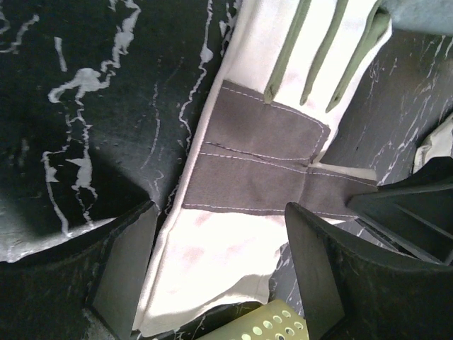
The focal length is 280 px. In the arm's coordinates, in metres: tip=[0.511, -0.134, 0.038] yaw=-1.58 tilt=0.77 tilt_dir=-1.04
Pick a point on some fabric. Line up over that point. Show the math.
Fabric: at (257, 151)
Going straight down, the gripper lands at: (205, 196)
Gap right in the image ≈ 0.041 m
Gap up in the image ≈ 0.016 m
Image right, in the arm's axes = (cos(yaw), sin(yaw)) = (cos(-1.58), sin(-1.58)) = (-0.009, -1.000)
Image up, in the arm's axes = (-sin(yaw), cos(yaw)) = (1.000, -0.009)
Move = gap right × image right + gap up × image up = 0.041 × (-0.009, -1.000) + 0.016 × (1.000, -0.009) = (0.016, -0.041) m
New position = tip + move = (0.511, -0.134) + (0.016, -0.041) = (0.527, -0.175) m
Length of the move = √(0.016² + (-0.041)²) = 0.044 m
Lined up to begin with (within 0.02 m)? 0.044 ≥ 0.02, so no
